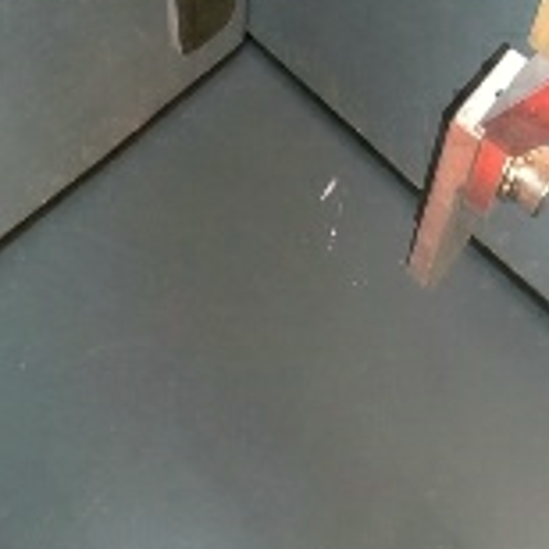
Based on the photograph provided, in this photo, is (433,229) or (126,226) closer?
(433,229)

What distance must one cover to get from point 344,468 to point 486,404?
0.281 feet

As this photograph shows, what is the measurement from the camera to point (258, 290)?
0.342 m

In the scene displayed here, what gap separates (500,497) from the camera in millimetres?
290

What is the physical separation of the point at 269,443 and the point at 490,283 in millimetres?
157

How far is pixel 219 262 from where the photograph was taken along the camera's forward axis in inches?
13.82

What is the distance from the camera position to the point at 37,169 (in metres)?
0.354

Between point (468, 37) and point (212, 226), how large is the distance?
0.187 meters

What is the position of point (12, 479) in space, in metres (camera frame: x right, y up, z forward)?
(-0.136, -0.079, 0.291)

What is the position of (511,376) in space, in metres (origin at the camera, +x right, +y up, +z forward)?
(0.134, -0.043, 0.319)

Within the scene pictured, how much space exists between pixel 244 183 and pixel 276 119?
0.052 m

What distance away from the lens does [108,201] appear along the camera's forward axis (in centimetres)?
37.1

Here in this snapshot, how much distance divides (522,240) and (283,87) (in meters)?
0.189

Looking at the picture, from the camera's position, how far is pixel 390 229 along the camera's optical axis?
1.189 ft

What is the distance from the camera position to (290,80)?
424 mm

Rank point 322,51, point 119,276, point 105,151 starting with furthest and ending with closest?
point 322,51 → point 105,151 → point 119,276

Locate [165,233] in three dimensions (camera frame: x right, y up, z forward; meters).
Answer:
(-0.070, 0.020, 0.359)

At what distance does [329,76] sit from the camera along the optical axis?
0.404 m

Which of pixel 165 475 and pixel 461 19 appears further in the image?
pixel 461 19

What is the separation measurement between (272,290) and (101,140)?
143 millimetres

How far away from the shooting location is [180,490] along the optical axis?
28.9 centimetres

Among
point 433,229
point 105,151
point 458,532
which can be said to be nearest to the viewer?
point 433,229

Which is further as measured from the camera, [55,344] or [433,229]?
[55,344]
